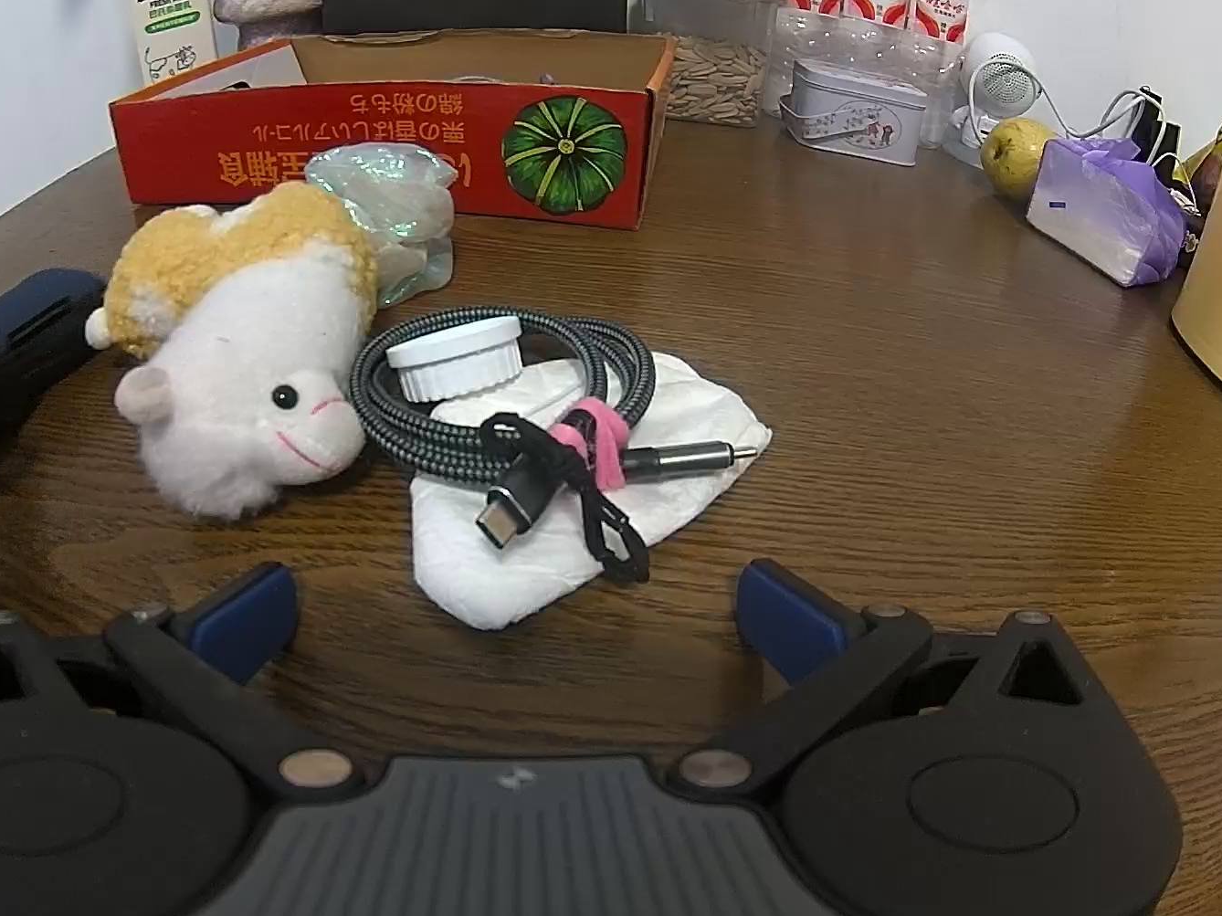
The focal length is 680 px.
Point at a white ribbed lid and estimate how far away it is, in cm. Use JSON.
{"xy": [458, 359], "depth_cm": 19.1}
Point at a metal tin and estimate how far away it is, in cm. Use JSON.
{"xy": [856, 108], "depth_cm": 43.2}
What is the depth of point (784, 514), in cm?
17.4
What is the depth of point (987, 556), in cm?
15.8
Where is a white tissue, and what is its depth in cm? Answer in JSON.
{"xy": [664, 446], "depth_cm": 18.0}
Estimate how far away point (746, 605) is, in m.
0.131
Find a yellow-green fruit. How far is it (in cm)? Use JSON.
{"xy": [1016, 153], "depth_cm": 37.8}
